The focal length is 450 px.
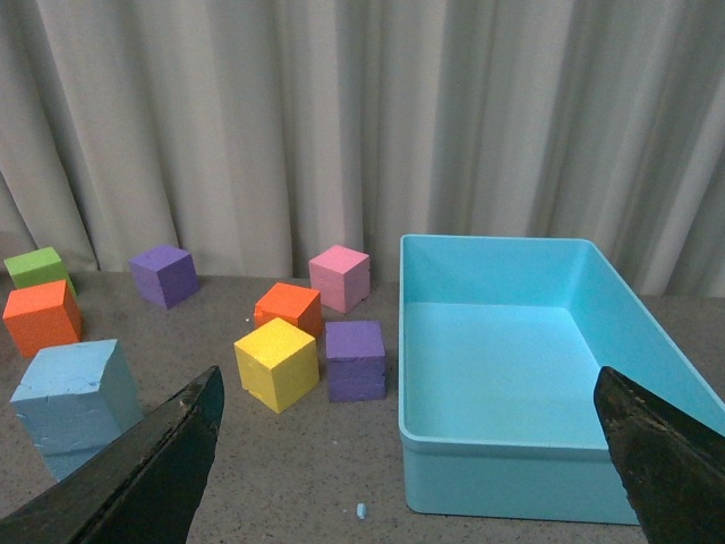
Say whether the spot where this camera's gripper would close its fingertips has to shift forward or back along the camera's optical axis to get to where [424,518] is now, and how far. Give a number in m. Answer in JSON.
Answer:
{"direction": "forward", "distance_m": 0.256}

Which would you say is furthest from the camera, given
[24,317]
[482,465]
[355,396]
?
[24,317]

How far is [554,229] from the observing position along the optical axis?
0.697 metres

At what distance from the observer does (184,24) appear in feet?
1.755

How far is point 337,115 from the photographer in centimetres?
56.7

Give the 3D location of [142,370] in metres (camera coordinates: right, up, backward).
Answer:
(-0.252, -0.106, -0.512)

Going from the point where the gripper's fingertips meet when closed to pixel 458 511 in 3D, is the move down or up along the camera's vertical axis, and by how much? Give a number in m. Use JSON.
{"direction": "down", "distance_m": 0.162}

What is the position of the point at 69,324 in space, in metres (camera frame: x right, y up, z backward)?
(-0.352, -0.056, -0.537)

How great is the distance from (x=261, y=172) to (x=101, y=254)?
1.002 feet

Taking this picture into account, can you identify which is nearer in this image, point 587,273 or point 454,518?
point 454,518

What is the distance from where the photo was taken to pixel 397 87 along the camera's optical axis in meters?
0.592

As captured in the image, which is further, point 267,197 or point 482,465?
point 267,197

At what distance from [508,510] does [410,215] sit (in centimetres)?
41.8

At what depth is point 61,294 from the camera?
54.1 cm

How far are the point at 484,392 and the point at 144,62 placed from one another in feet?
1.883

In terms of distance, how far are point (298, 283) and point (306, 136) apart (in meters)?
0.214

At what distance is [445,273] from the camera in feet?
1.986

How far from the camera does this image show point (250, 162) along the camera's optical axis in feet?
2.001

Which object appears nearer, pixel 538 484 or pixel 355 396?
pixel 538 484

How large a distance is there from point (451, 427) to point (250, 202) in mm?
407

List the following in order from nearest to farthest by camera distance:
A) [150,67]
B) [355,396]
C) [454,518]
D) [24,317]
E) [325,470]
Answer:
[454,518], [325,470], [355,396], [24,317], [150,67]

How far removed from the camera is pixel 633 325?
44.5cm

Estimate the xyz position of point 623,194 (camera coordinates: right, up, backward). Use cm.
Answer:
(35.4, 11.3, -60.8)

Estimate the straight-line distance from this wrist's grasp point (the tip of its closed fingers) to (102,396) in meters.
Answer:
0.320

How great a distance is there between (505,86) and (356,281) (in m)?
0.323

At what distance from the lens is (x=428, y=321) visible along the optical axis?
0.588 m

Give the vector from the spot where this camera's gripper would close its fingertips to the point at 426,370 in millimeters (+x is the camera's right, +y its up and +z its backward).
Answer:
(63, -81, -405)
